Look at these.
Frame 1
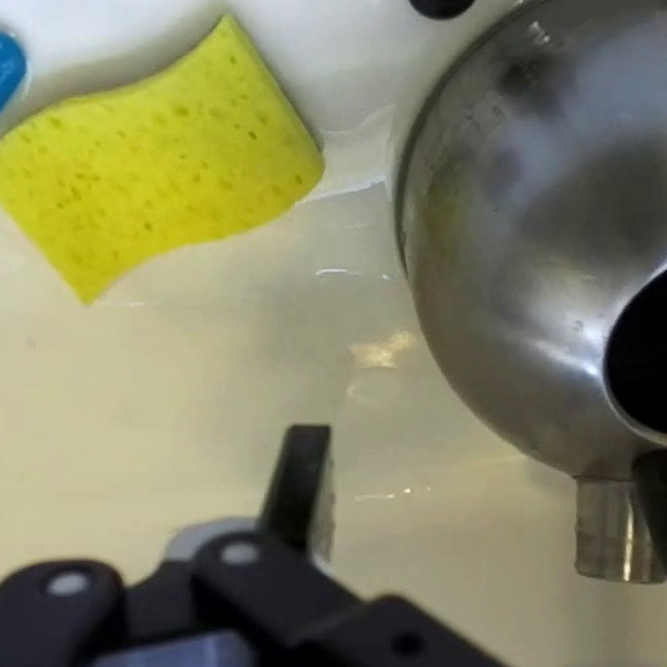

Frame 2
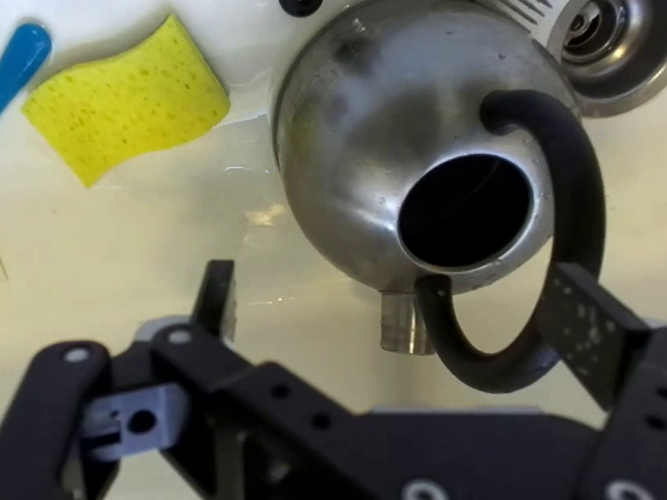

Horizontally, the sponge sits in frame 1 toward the left.
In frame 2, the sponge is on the left.
